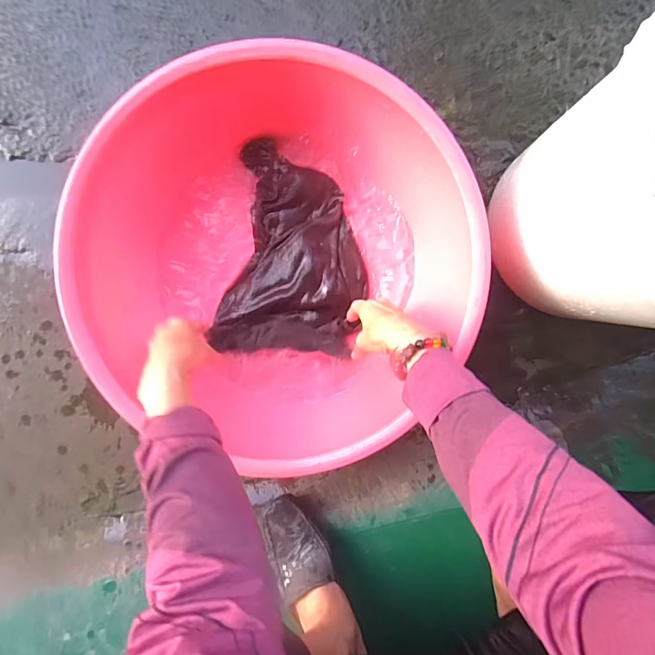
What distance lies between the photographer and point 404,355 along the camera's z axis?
40.9cm

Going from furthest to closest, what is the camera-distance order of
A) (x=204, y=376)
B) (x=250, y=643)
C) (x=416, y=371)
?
(x=204, y=376)
(x=416, y=371)
(x=250, y=643)

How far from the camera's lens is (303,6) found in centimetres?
61.4

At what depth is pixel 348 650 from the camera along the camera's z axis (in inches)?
19.08

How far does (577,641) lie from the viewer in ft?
0.767

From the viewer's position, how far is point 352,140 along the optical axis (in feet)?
1.839

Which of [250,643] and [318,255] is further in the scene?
[318,255]

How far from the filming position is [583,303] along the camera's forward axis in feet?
1.547

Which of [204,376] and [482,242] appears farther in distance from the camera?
[204,376]

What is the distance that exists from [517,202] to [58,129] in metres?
0.639

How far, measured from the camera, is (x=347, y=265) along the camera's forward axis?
60.7 centimetres

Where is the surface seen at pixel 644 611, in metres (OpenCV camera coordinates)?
(0.160, 0.143, 0.213)

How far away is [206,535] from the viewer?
12.40 inches

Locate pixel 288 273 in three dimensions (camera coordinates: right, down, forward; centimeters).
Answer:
(-5.5, -7.6, 59.4)

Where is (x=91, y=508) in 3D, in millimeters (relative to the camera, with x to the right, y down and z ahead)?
(-354, 271, 634)

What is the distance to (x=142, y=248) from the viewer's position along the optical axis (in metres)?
0.557

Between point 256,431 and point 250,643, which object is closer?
point 250,643

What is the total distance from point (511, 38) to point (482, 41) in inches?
1.65

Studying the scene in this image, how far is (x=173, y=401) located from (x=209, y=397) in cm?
21.5

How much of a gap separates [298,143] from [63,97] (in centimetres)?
34.8

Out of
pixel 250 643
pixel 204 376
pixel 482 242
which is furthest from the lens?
pixel 204 376

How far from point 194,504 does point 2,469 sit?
48.5 centimetres

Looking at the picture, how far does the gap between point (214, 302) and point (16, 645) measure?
0.551 metres
